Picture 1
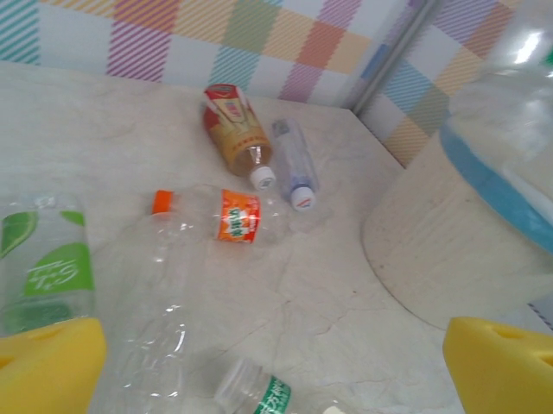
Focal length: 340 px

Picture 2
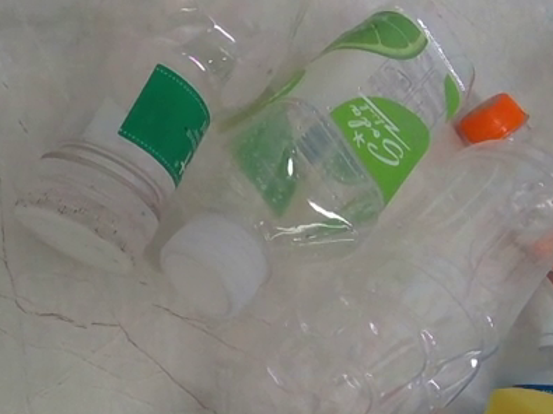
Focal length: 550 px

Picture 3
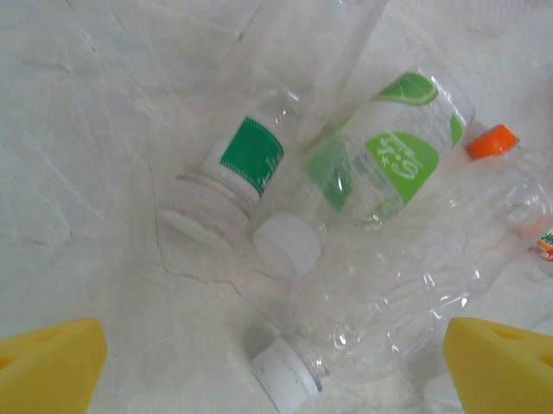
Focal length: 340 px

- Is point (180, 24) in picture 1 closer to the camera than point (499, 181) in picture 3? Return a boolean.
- false
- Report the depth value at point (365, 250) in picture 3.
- roughly 18.7 cm
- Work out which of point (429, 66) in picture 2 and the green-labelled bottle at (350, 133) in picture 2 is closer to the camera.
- the green-labelled bottle at (350, 133) in picture 2
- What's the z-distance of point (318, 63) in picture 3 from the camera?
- roughly 16.6 cm
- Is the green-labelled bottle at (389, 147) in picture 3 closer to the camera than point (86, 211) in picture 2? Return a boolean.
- false
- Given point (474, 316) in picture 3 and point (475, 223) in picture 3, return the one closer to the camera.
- point (475, 223) in picture 3
